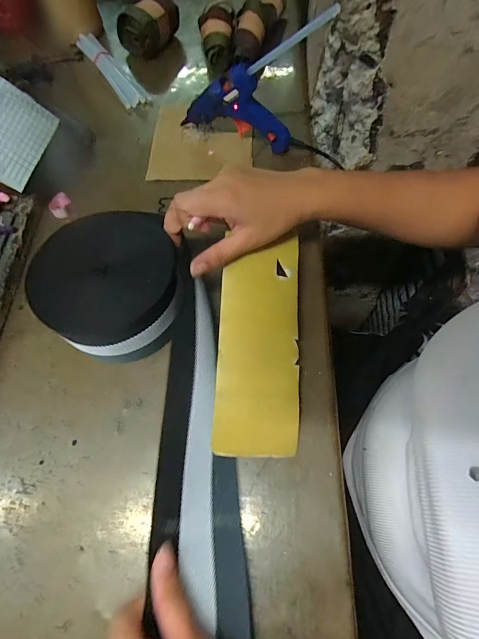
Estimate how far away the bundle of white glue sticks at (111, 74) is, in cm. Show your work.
Edges: (83, 34), (139, 106)
True size ~ 13.8 cm
Apparent size = sqrt((139 - 83)**2 + (106 - 34)**2) = 91 px
Focal length ~ 350 px
Depth = focal length * true size / apparent size = 350 * 13.8 / 91 = 53.1 cm
